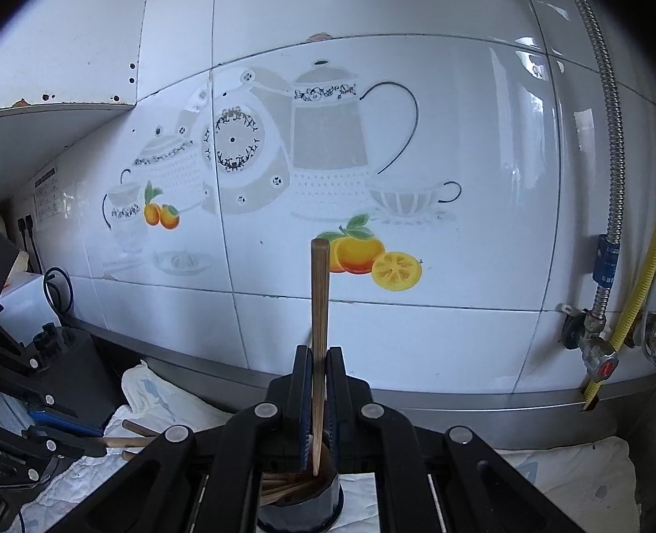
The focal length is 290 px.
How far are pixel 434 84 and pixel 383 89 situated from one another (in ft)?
0.146

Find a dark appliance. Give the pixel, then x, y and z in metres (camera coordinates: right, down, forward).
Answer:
(77,366), at (-0.381, 0.149, 0.291)

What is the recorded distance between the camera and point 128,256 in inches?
13.46

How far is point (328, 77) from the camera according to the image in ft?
0.697

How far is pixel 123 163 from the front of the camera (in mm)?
293

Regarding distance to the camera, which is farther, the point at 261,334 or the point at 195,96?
the point at 261,334

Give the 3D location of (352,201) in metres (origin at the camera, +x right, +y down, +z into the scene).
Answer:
(0.022, -0.057, 0.245)

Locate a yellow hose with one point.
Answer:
(632, 301)

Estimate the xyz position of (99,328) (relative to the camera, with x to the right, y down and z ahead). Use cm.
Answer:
(-45.7, 12.0, 43.1)

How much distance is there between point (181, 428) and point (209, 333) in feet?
0.994

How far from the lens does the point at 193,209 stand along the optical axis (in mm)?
288

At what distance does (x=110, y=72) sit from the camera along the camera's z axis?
0.206 metres

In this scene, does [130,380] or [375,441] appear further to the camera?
[130,380]

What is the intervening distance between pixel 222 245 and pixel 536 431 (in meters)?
0.435

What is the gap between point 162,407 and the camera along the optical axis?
14.61 inches

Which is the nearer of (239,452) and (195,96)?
(239,452)

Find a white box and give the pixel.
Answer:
(25, 301)

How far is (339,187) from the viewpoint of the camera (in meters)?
0.244

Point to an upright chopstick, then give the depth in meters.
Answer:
(318, 301), 0.105 meters

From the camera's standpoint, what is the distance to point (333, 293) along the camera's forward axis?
27.9 cm

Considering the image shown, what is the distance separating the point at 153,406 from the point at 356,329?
14.63 inches
